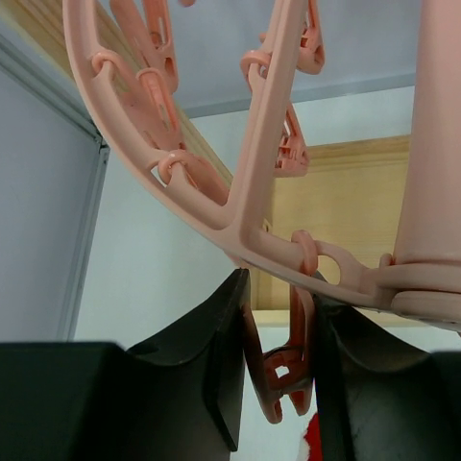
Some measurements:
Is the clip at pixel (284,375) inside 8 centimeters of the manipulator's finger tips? Yes.
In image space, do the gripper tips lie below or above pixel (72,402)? Above.
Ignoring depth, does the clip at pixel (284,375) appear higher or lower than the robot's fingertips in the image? Lower.
